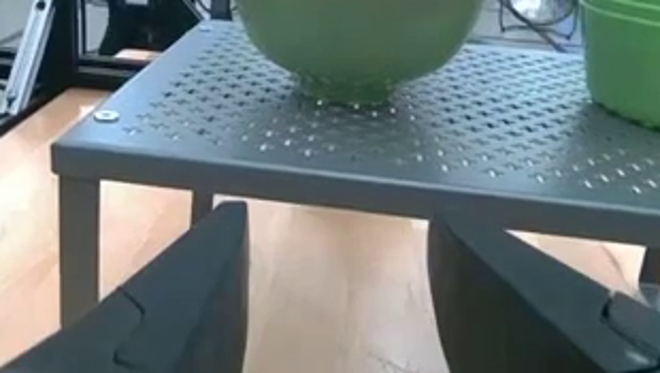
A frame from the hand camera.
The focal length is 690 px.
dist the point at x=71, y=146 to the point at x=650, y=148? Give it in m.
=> Best guess: 0.225 metres.
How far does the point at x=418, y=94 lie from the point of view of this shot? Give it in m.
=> That's 0.334 metres.
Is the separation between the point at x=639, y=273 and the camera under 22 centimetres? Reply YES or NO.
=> NO
